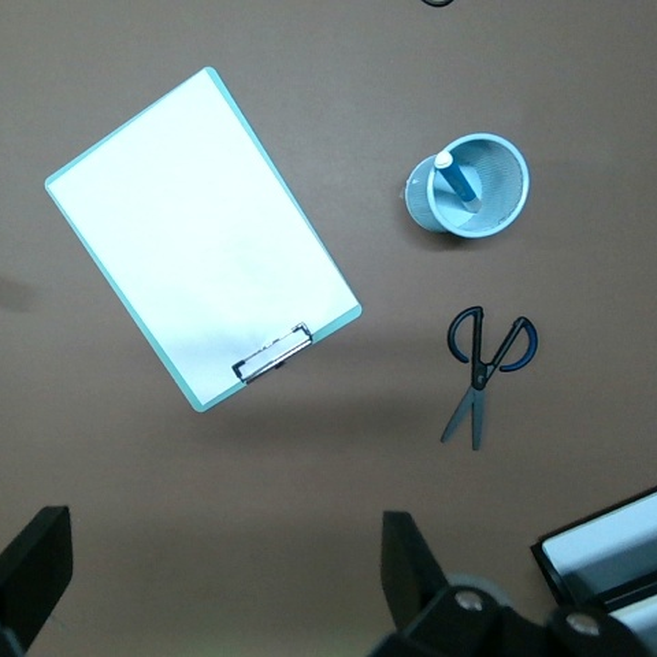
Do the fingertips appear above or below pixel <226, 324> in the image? In the image, the fingertips are below pixel <226, 324>.
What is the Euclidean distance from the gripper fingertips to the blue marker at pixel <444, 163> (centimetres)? The blue marker at pixel <444, 163> is 38.4 cm away.
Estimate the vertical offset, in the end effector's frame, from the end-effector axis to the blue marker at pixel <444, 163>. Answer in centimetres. The TCP, moving up or down in the end effector's frame to center on the blue marker at pixel <444, 163>, needs to go 16.8 cm up.
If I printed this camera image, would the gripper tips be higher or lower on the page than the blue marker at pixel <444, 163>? In the camera image, the gripper tips appear lower than the blue marker at pixel <444, 163>.
